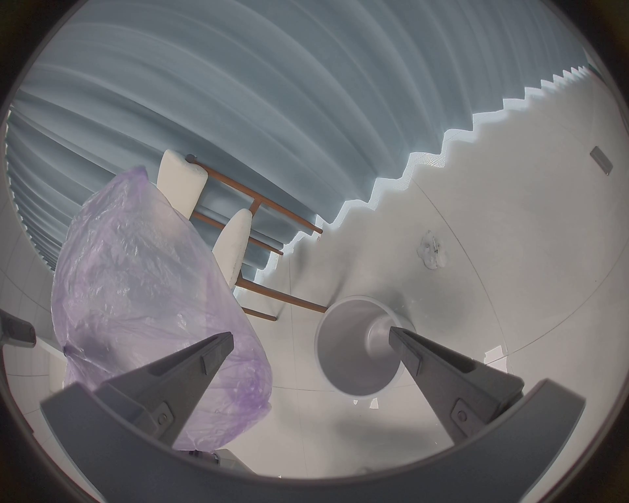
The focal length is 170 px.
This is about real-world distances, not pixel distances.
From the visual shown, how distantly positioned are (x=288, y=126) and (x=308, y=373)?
951 mm

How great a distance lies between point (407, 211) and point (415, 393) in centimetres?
63.5

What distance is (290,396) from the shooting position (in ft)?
2.143

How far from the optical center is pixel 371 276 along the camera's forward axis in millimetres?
634

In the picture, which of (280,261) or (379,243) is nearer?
(379,243)

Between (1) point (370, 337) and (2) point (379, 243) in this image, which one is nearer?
(1) point (370, 337)

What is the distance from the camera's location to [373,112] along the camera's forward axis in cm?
45.3

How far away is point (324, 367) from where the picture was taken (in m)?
0.369

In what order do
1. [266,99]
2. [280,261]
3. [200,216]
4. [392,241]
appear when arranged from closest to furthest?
1. [266,99]
2. [392,241]
3. [200,216]
4. [280,261]

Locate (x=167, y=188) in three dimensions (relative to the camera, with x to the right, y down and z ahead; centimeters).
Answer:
(-59.7, -25.8, 52.7)

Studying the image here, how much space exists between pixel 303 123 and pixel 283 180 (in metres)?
0.236

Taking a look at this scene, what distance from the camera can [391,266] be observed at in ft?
1.931

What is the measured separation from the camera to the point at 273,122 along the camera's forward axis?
1.516 feet

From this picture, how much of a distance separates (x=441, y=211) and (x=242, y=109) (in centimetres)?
76.5

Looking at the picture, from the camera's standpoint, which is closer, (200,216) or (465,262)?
(465,262)

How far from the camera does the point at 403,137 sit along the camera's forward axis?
57.7 centimetres

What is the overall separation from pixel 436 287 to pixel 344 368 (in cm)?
36.7

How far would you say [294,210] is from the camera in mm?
810

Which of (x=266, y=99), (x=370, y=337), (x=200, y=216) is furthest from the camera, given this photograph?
(x=200, y=216)

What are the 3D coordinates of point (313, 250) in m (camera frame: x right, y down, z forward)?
(-0.005, -0.007, 0.924)

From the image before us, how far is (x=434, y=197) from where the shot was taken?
1.796ft

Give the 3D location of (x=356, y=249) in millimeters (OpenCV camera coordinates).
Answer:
(184, -13, 729)

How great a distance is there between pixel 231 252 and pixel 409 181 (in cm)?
75.4
